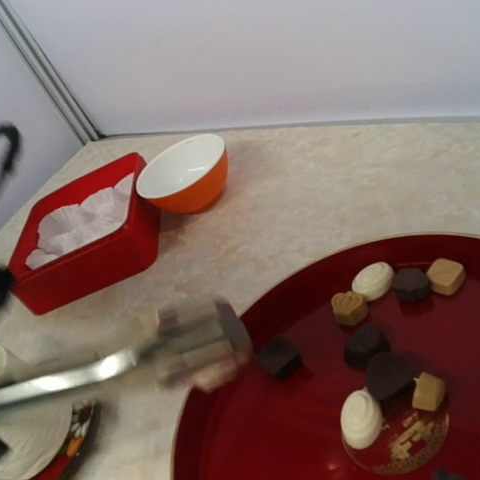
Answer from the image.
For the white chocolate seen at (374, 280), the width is 3.3 centimeters.
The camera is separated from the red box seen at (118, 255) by 54.3 centimeters.
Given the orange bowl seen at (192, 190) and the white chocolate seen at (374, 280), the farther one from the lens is the orange bowl.
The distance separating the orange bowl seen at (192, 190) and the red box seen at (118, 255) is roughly 10.7 centimeters.
